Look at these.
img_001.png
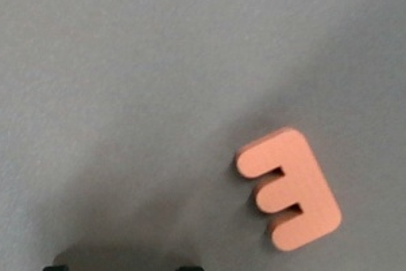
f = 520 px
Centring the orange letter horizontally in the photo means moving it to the left.
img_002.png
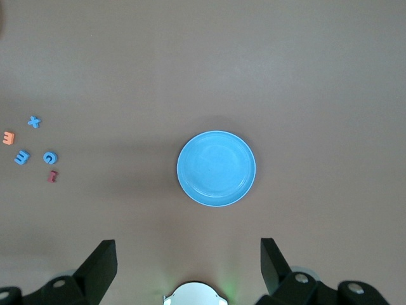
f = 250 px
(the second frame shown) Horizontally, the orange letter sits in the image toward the left.
